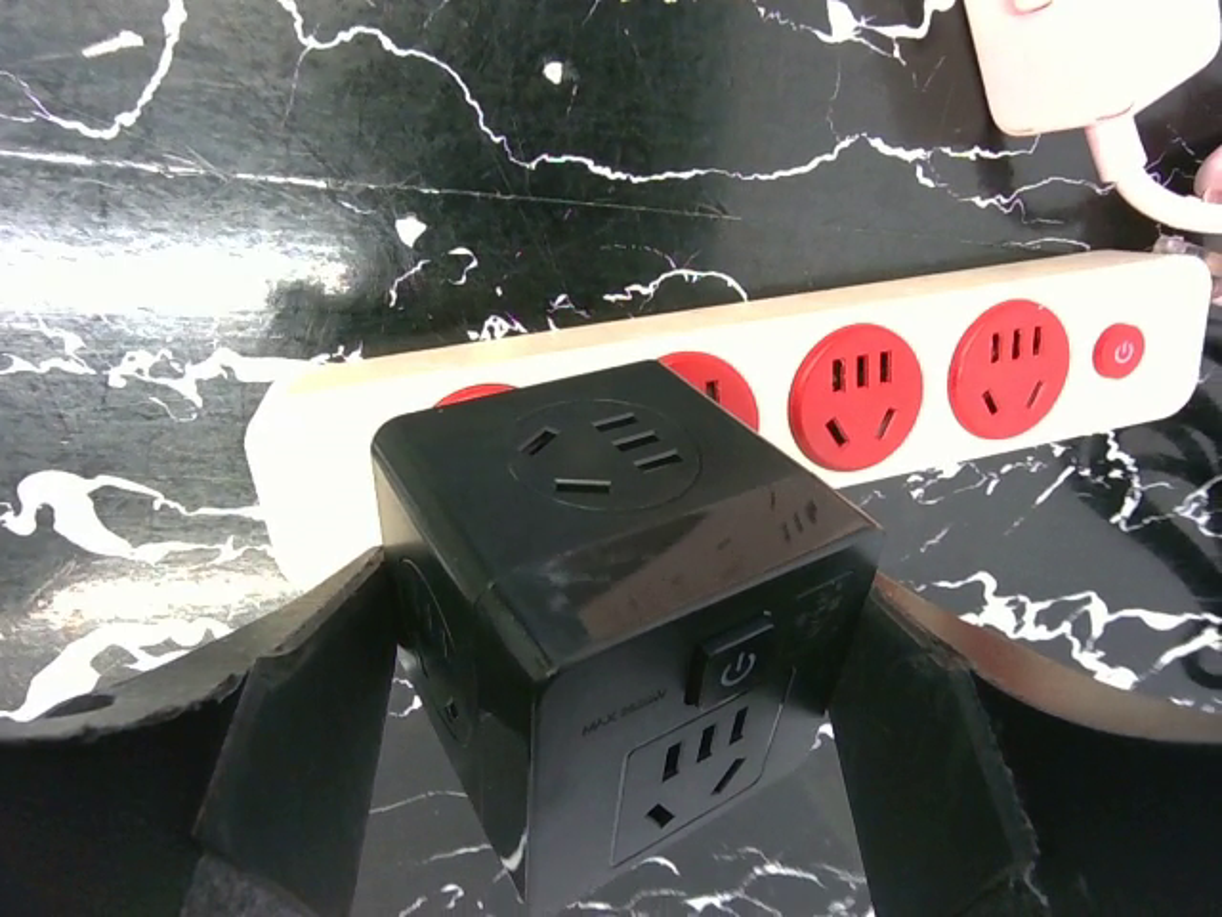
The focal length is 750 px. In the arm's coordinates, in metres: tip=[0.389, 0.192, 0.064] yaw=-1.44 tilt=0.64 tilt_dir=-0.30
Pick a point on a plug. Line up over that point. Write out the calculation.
Plug: at (634, 587)
Where the gripper would land: (609, 564)
Gap right in the image ≈ -0.011 m (measured parallel to the ground, though from here the point appears right of the landing spot)
Gap up in the image ≈ 0.021 m (measured parallel to the ground, though from here the point appears below the landing spot)
Image right, in the arm's axes = (cos(yaw), sin(yaw)) = (cos(-1.44), sin(-1.44)) = (0.130, -0.991)
Image up, in the arm's axes = (-sin(yaw), cos(yaw)) = (0.991, 0.130)
Move = gap right × image right + gap up × image up = -0.011 × (0.130, -0.991) + 0.021 × (0.991, 0.130) = (0.019, 0.014) m
Target = tip + move = (0.389, 0.192) + (0.019, 0.014) = (0.408, 0.206) m
Length of the move = √(0.019² + 0.014²) = 0.024 m
Already lined up (within 0.02 m)? 0.024 ≥ 0.02, so no
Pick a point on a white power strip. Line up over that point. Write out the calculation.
White power strip: at (312, 430)
Where the gripper would land: (609, 564)
Gap right in the image ≈ -0.055 m
Gap up in the image ≈ 0.026 m
Image right, in the arm's axes = (cos(yaw), sin(yaw)) = (cos(-1.44), sin(-1.44)) = (0.130, -0.991)
Image up, in the arm's axes = (-sin(yaw), cos(yaw)) = (0.991, 0.130)
Move = gap right × image right + gap up × image up = -0.055 × (0.130, -0.991) + 0.026 × (0.991, 0.130) = (0.019, 0.058) m
Target = tip + move = (0.389, 0.192) + (0.019, 0.058) = (0.408, 0.250) m
Length of the move = √(0.019² + 0.058²) = 0.061 m
Already lined up (within 0.02 m)? 0.061 ≥ 0.02, so no
